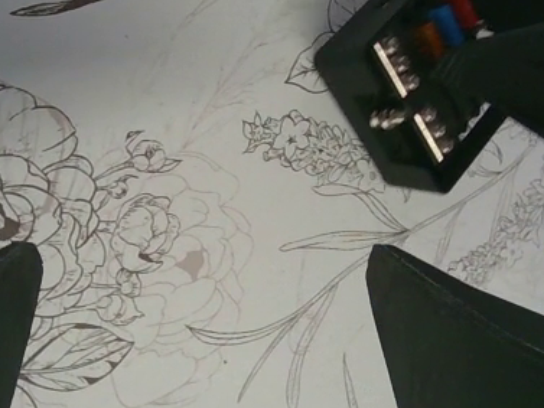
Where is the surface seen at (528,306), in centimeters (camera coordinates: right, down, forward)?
(16.5, 6.6, 38.7)

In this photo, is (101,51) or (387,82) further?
(387,82)

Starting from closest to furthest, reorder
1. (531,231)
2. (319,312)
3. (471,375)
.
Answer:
1. (471,375)
2. (319,312)
3. (531,231)

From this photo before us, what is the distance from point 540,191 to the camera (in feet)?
1.238

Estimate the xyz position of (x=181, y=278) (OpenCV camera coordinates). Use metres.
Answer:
(-0.039, 0.032, 0.237)

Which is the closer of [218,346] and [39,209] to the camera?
[39,209]

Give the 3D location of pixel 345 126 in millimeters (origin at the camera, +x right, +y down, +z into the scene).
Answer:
(35, -38, 278)

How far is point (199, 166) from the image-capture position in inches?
9.25

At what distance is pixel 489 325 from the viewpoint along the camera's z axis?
0.094 m

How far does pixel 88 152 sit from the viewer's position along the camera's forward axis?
207 mm

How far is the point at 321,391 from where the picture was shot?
29.2 cm

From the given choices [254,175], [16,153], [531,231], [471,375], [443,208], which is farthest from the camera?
[531,231]

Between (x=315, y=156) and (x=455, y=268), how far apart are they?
0.125 m

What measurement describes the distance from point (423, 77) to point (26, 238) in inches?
7.26

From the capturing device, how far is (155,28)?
215mm

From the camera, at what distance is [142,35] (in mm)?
213

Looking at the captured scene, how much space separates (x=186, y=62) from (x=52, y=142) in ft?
0.207

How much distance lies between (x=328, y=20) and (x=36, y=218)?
15.7cm

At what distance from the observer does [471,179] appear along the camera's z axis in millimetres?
337

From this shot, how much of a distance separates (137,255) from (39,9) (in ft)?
0.329

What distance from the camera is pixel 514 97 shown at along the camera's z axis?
0.246 metres

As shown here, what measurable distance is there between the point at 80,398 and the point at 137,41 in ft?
0.467

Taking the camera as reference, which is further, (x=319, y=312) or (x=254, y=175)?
(x=319, y=312)
